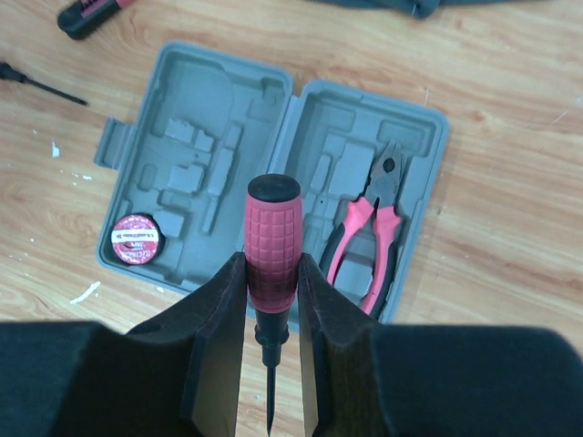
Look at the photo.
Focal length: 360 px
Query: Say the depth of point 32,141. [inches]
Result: around 13 inches
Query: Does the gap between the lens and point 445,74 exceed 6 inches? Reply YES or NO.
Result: YES
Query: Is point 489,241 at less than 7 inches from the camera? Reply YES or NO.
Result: NO
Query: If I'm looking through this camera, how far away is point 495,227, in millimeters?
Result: around 297 millimeters
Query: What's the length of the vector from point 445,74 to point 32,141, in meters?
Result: around 0.39 meters
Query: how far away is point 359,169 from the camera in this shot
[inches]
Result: around 11 inches
